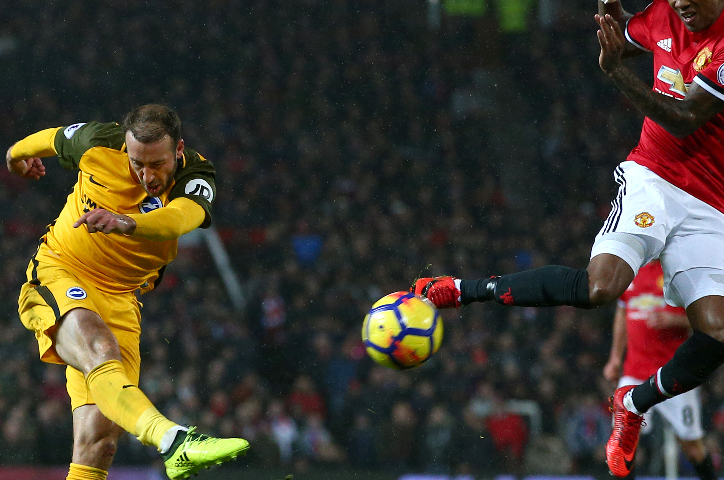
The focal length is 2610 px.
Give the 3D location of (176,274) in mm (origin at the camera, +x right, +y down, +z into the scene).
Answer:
(-2902, 535, 40818)

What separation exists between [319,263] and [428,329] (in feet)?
95.9

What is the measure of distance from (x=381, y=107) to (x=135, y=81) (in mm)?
4771

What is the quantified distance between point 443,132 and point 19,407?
50.5 feet

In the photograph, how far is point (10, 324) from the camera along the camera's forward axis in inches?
1482

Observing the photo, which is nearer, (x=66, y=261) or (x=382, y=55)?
(x=66, y=261)

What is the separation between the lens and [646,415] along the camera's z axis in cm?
1645

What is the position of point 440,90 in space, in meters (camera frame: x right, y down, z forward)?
(1.49, -2.83, 49.40)

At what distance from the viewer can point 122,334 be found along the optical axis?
11.7 metres

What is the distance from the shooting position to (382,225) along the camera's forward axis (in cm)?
4235

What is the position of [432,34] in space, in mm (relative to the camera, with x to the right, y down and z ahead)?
(1395, -4068, 51782)

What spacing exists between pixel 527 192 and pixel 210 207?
34.5m

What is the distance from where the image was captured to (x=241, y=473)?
3345 centimetres

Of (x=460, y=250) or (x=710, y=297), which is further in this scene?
(x=460, y=250)

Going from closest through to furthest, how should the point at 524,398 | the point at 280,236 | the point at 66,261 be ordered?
the point at 66,261, the point at 524,398, the point at 280,236

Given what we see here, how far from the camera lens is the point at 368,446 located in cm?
3445

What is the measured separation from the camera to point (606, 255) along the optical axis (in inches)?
481

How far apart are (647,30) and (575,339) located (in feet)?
80.0

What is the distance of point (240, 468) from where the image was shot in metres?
34.3

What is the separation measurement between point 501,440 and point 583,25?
61.7 feet

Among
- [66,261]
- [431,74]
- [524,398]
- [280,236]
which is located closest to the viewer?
[66,261]

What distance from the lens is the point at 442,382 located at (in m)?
36.0

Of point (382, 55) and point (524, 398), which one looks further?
point (382, 55)
